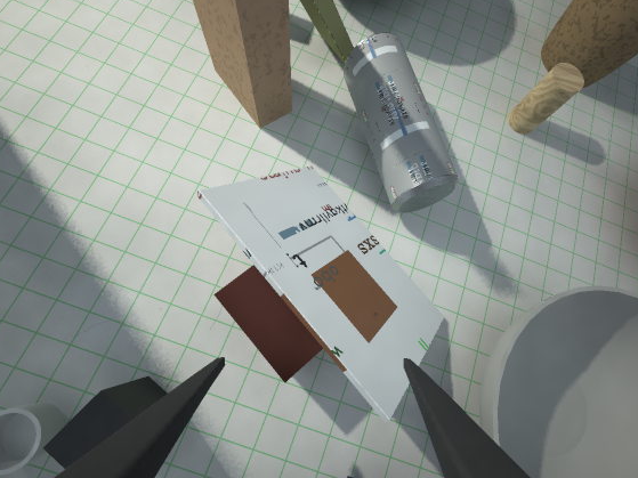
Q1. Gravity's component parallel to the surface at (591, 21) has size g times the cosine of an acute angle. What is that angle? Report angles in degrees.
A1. 2°

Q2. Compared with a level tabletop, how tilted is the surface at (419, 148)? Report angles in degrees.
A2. 14°

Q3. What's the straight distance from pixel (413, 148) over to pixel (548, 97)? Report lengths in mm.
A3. 148 mm

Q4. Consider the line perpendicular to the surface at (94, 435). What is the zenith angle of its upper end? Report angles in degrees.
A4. 0°

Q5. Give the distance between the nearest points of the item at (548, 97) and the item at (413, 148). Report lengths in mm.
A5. 106 mm

